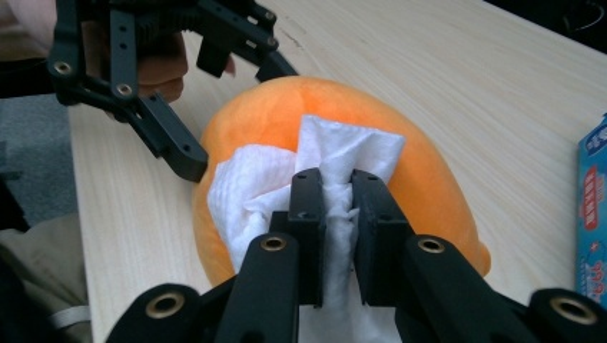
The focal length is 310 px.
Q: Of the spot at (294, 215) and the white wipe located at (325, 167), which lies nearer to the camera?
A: spot at (294, 215)
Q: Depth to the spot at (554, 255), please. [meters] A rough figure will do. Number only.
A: 0.21
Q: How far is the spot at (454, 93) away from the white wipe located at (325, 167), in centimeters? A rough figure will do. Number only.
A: 29
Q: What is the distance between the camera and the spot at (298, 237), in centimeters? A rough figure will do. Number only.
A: 7
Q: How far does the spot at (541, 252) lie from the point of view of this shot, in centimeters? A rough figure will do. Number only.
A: 21
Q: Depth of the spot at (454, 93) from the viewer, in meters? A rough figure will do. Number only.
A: 0.33
